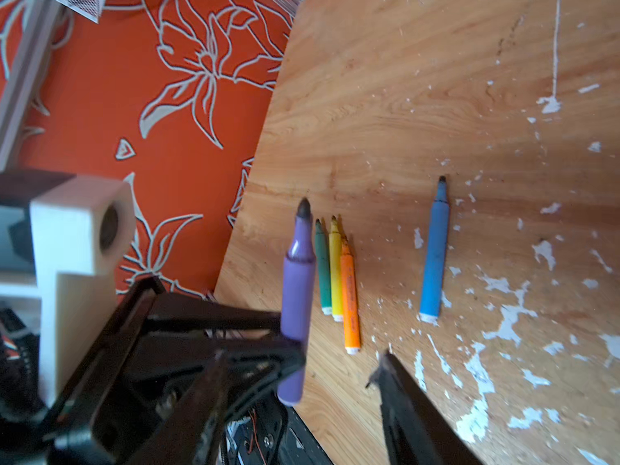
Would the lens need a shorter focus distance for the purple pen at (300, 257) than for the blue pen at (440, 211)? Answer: yes
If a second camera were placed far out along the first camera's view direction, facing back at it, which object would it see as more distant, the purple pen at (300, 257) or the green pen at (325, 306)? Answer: the purple pen
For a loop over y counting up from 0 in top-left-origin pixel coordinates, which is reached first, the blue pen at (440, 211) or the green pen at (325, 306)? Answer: the blue pen
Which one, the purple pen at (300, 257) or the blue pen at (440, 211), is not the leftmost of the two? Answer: the blue pen
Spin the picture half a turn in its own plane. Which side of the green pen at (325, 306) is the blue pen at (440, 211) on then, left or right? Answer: left
